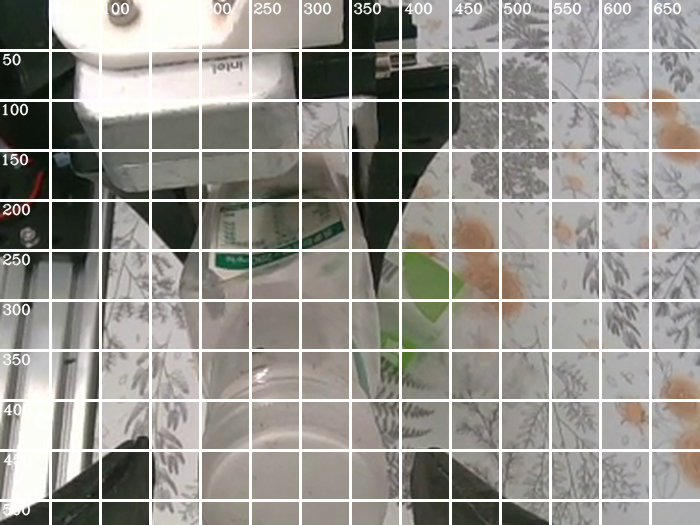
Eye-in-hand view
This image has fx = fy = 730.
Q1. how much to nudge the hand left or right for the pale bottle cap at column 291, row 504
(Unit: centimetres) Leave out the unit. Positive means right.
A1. 0.2

